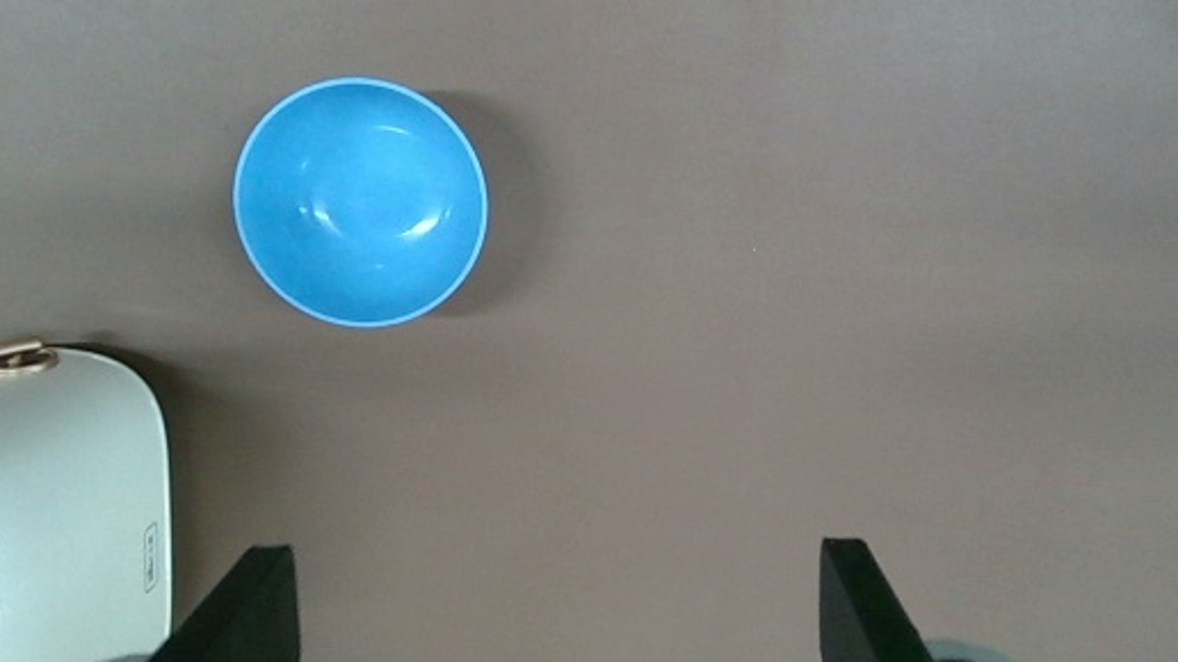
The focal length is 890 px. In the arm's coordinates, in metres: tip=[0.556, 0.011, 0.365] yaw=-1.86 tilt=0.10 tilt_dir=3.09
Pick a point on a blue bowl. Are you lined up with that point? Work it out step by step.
Blue bowl: at (361, 202)
Where the gripper would land: (587, 214)
Offset right in the image ≈ -0.131 m
Offset up in the image ≈ 0.012 m
Image right, in the arm's axes = (cos(yaw), sin(yaw)) = (cos(-1.86), sin(-1.86)) = (-0.285, -0.958)
Image up, in the arm's axes = (-sin(yaw), cos(yaw)) = (0.958, -0.285)
Move = offset right × image right + offset up × image up = -0.131 × (-0.285, -0.958) + 0.012 × (0.958, -0.285) = (0.049, 0.122) m
Goal = tip + move = (0.556, 0.011) + (0.049, 0.122) = (0.605, 0.133) m
Length of the move = √(0.049² + 0.122²) = 0.131 m
Lined up (within 0.02 m)? 0.131 ≥ 0.02, so no
